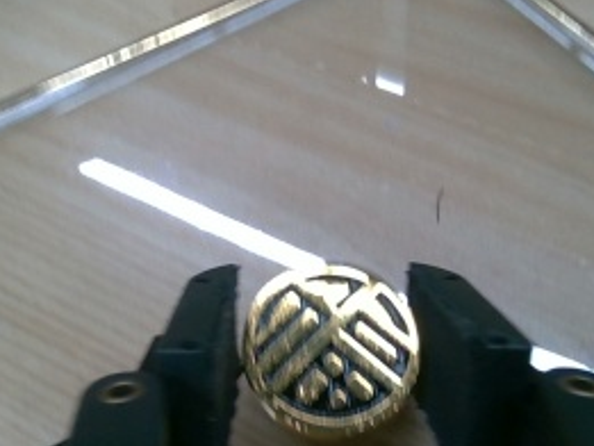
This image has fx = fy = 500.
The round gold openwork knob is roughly 0.028 m across.
